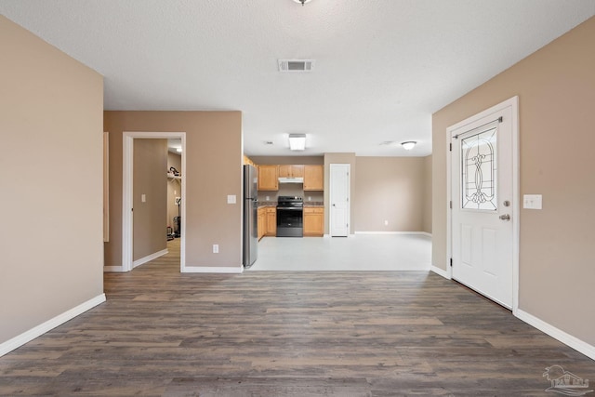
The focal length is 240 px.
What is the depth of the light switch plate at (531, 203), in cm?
213.9
